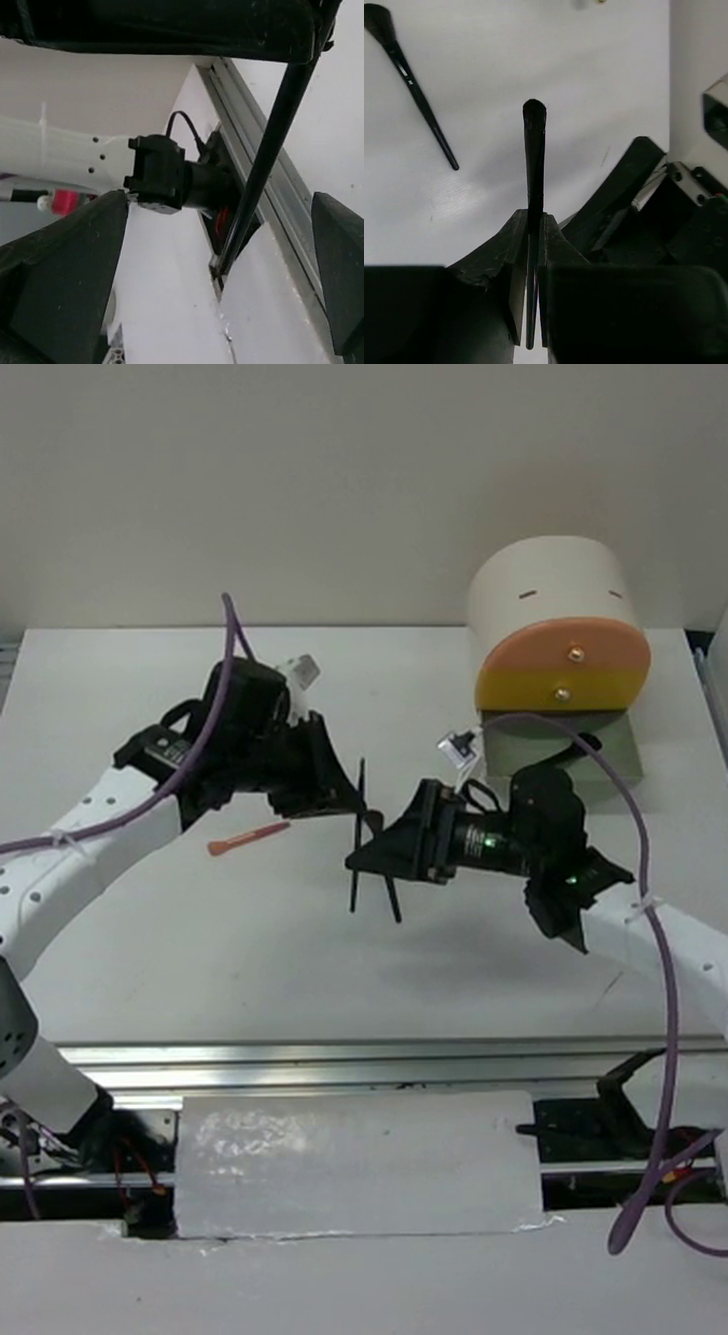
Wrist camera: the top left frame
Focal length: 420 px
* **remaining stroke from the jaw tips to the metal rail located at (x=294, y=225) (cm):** 15.0
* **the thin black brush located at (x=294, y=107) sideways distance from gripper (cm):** right: 2.3
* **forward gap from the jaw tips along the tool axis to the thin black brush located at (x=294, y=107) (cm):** 0.5
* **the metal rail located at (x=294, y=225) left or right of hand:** right
